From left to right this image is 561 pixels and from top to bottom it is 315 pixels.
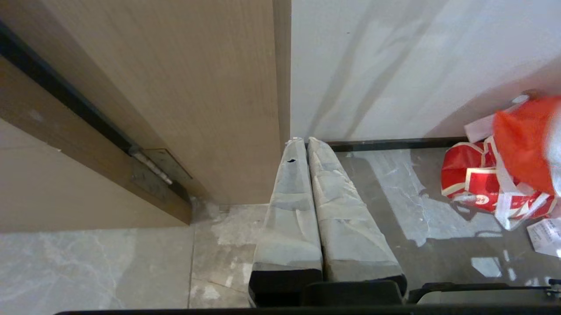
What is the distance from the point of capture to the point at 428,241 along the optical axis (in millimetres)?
737

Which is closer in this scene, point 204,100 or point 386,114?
point 204,100

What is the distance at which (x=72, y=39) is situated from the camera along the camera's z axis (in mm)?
252

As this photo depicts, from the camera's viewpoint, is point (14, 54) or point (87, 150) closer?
point (14, 54)

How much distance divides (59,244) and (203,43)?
0.776 meters

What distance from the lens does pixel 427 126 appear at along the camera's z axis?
0.750 m

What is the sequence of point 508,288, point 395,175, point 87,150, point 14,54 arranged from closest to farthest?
1. point 14,54
2. point 87,150
3. point 508,288
4. point 395,175

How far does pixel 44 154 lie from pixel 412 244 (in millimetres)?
768

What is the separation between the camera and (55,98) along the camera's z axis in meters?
0.313

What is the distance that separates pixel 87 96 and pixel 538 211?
3.028 ft

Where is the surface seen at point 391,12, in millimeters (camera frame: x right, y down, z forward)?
(162, -221, 417)

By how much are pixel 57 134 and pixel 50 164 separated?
0.197 feet

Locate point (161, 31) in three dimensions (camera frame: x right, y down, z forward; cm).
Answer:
(-10.2, -11.1, 24.2)

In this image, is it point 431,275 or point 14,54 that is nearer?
point 14,54

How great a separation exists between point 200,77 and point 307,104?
1.189ft

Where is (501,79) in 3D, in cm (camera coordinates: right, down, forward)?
(44.5, -16.7, 57.3)

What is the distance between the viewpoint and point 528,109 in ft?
1.875

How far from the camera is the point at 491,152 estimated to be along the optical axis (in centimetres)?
63.0

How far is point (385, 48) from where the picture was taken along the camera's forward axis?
48.3 centimetres

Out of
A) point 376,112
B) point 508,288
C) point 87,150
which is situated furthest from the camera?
point 376,112

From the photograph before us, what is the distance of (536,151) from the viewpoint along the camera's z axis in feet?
1.728

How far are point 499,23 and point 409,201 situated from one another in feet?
1.537

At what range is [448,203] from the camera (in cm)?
77.8
